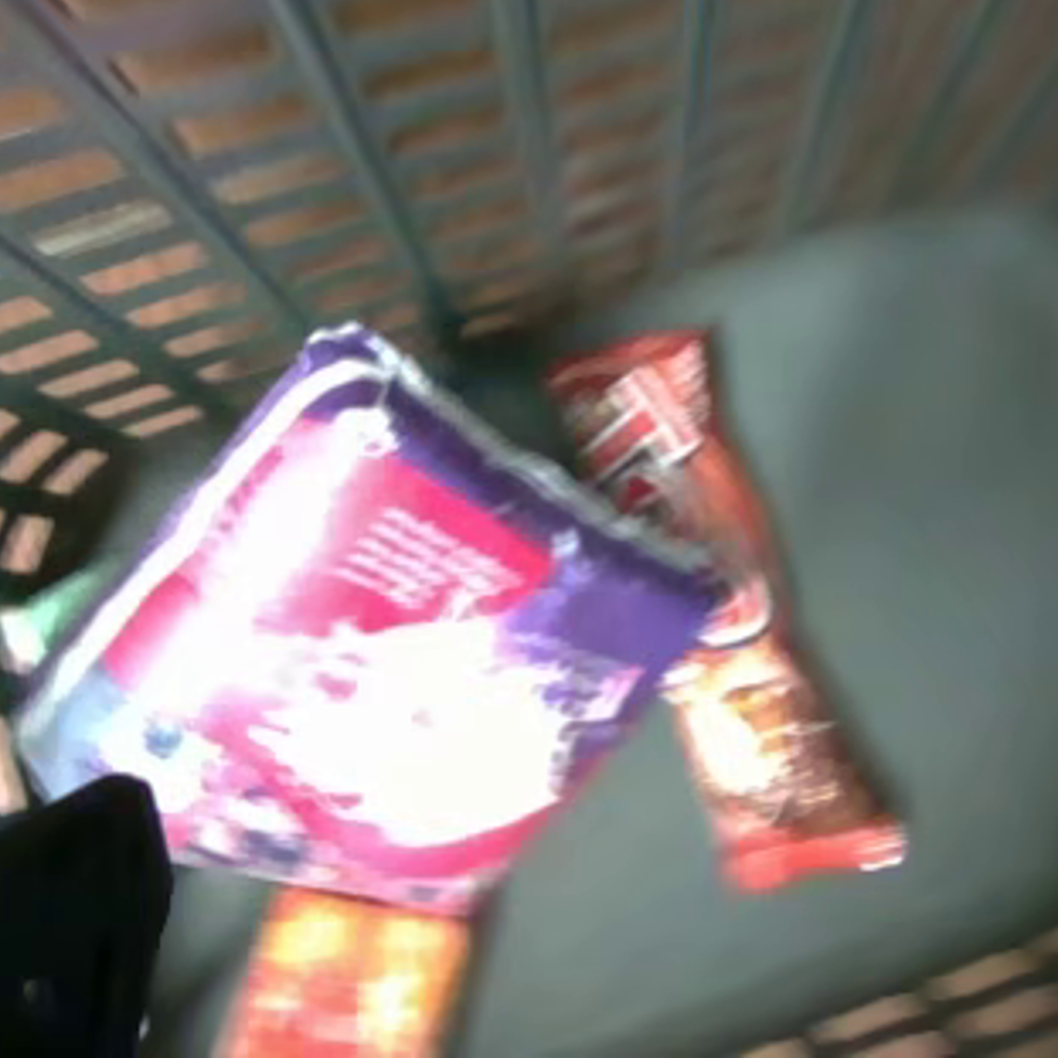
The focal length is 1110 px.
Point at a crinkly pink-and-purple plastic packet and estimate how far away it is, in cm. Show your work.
Position in the image: (369, 654)
Edge pixels: (212, 861), (526, 455)
Span in pixels = √((526 - 212)² + (861 - 455)²) = 513 px
Real span ≈ 12.6 cm
Depth = focal length · real span / span in pixels = 1110 · 12.6 / 513 = 27.3 cm
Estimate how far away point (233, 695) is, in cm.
24.9
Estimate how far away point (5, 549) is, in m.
0.310
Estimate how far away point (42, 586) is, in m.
0.326
